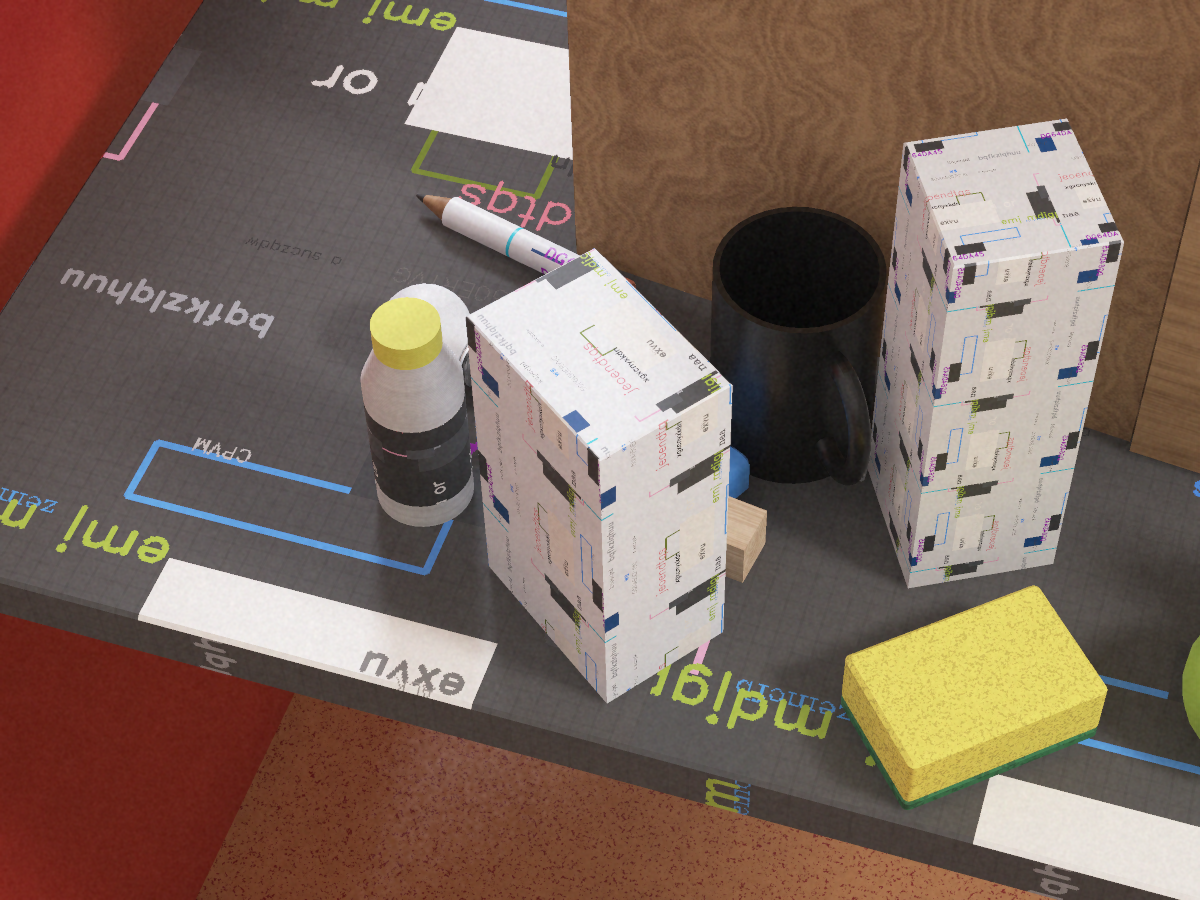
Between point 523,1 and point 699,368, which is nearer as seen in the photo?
point 699,368

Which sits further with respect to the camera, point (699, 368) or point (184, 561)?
point (184, 561)

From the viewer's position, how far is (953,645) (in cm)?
98.3

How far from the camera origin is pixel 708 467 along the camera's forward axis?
3.058 feet

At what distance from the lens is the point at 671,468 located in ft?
3.003

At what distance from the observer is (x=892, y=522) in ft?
3.458

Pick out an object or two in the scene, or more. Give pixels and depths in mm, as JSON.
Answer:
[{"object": "box", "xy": [988, 347], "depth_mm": 925}, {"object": "sponge", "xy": [971, 696], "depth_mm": 967}]

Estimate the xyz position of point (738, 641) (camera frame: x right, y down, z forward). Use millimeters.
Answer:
(60, 84, 1029)

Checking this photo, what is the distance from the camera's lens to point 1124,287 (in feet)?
3.364

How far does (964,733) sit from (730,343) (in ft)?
0.656

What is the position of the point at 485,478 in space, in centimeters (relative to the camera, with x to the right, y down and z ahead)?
(-4.9, 1.2, 100.2)

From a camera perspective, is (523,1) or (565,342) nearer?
(565,342)

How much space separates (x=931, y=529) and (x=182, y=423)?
357mm

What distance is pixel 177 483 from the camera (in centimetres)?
109.1

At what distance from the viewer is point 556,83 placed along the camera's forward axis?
1.257 metres

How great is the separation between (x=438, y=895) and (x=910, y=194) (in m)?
0.988

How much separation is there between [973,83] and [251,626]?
1.278 ft

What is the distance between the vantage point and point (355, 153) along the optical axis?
1226 millimetres
